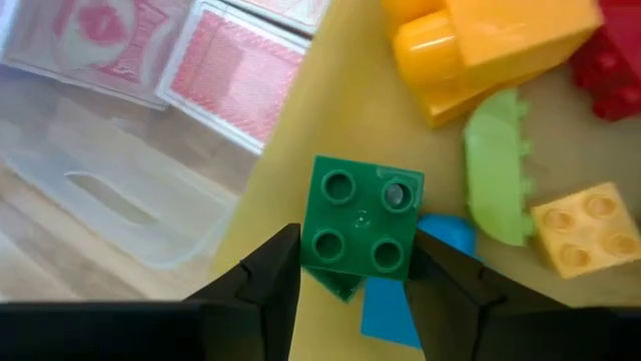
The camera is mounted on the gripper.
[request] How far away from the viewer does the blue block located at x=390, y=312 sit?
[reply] About 0.141 m.
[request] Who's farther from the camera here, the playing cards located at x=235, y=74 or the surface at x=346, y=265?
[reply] The playing cards located at x=235, y=74.
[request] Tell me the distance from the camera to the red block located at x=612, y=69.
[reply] About 0.123 m.
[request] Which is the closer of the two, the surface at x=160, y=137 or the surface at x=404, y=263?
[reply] The surface at x=404, y=263.
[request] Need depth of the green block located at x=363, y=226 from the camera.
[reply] About 0.087 m.
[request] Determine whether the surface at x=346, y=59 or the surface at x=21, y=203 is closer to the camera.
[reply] The surface at x=346, y=59.
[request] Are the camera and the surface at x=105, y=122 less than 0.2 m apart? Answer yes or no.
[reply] No.
